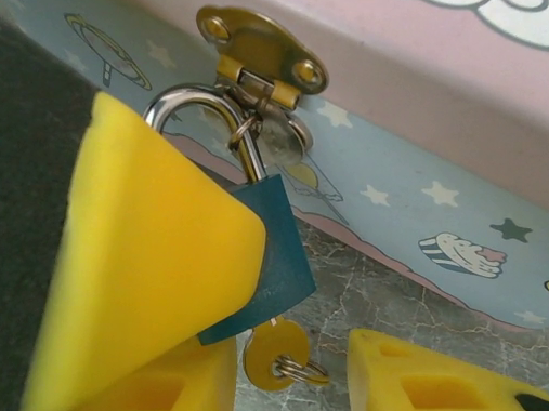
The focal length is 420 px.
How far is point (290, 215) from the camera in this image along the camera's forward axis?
80 millimetres

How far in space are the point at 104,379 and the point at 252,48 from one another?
5.3 centimetres

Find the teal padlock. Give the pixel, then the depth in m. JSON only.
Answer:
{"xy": [273, 259], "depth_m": 0.077}

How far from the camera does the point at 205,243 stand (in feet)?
0.202

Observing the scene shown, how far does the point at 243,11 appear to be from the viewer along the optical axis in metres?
0.064

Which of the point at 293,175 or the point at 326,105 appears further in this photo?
the point at 293,175

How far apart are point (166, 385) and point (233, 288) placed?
0.022 m

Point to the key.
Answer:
(275, 350)

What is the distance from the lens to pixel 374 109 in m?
0.067

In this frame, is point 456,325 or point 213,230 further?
point 456,325

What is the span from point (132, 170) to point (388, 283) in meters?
0.116

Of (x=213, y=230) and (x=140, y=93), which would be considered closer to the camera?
(x=213, y=230)

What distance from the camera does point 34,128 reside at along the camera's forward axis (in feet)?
0.140

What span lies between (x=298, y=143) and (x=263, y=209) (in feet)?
0.063

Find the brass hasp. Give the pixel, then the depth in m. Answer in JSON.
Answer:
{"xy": [261, 47], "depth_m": 0.068}

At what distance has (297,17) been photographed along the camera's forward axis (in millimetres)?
59

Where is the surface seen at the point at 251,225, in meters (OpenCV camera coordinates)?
(-0.004, 0.003, 0.071)

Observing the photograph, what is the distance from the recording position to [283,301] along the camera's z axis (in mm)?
78

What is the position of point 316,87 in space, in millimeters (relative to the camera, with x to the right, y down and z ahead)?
(7, -20, 70)

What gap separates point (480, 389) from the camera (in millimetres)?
65

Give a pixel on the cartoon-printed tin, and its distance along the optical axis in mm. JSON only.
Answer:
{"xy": [461, 65], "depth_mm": 55}
